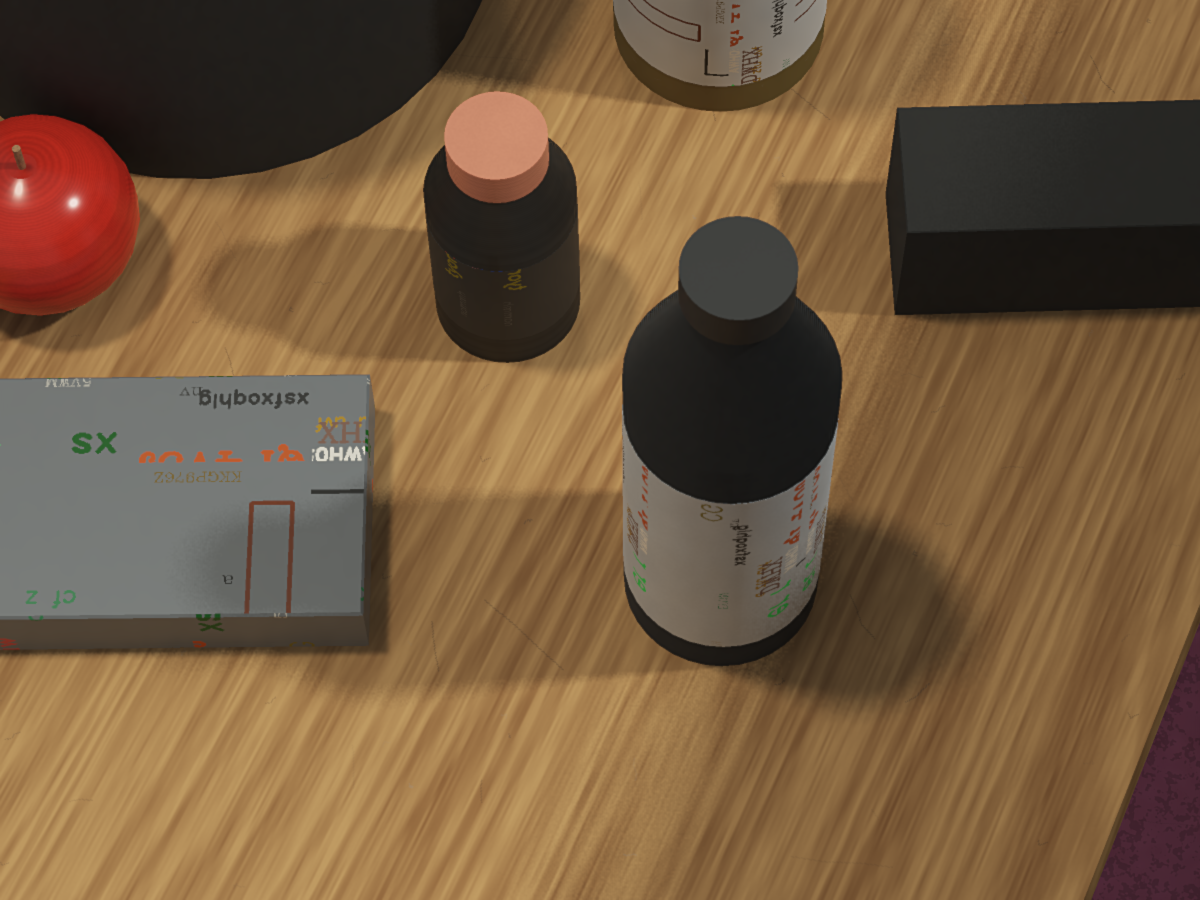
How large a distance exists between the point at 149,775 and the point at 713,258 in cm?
25.7

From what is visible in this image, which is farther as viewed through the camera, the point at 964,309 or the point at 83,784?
the point at 964,309

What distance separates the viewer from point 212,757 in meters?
0.94

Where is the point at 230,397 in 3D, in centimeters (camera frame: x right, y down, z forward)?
(-11.2, -1.6, 96.8)

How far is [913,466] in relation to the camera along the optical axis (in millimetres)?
982

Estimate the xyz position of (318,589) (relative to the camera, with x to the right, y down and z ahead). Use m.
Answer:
(-0.083, 0.041, 0.939)

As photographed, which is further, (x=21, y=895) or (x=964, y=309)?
(x=964, y=309)

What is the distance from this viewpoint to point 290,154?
3.373ft

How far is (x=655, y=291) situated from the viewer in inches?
39.79

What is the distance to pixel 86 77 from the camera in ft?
3.22

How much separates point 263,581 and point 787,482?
17.7 cm

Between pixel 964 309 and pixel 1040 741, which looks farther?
pixel 964 309

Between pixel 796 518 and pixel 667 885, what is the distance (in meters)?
0.12

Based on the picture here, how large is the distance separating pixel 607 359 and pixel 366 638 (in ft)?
0.40

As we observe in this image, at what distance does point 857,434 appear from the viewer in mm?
987

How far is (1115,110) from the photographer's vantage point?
978 mm

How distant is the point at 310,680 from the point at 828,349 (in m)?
0.21

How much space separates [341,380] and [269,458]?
3.4 cm

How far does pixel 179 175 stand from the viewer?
40.53 inches

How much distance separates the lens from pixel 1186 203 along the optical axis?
0.96 meters

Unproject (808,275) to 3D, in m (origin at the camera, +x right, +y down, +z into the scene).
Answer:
(0.066, -0.055, 1.013)
